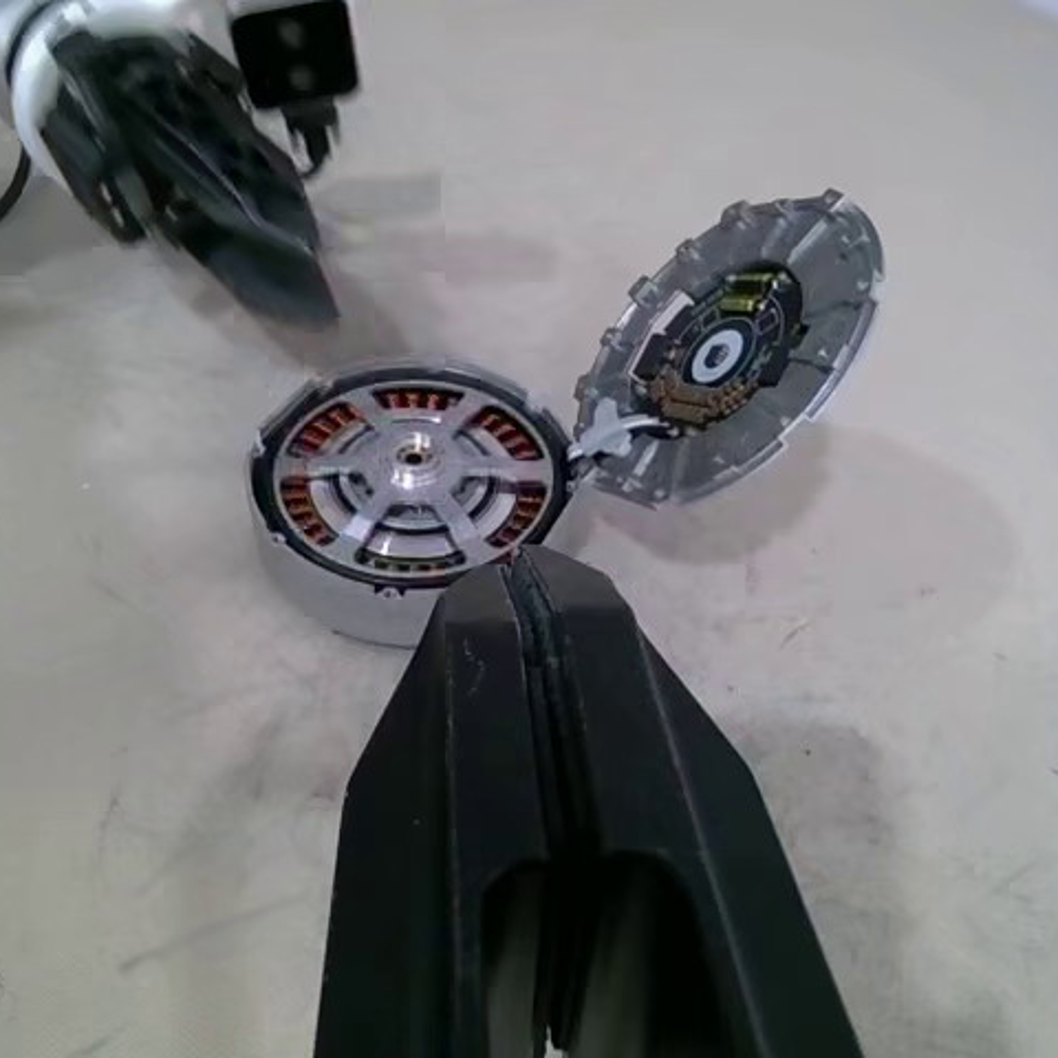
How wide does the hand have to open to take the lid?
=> approx. 8.9 centimeters
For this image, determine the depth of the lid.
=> approx. 23.4 centimeters
